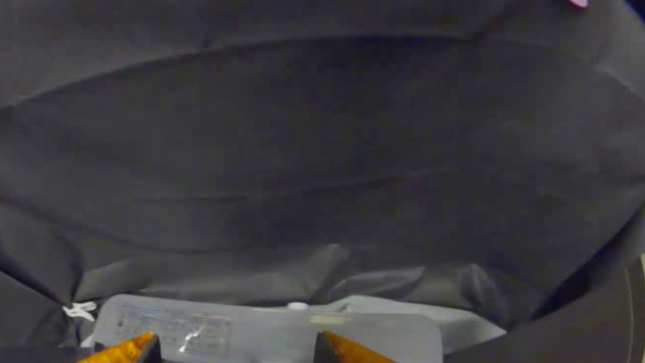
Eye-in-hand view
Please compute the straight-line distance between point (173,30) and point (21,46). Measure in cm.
18.5cm
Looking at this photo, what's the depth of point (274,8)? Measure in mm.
236mm
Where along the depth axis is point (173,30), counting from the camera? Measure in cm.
23.5cm
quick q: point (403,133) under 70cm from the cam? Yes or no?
yes
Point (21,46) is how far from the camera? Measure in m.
0.185m
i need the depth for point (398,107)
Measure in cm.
34.6cm
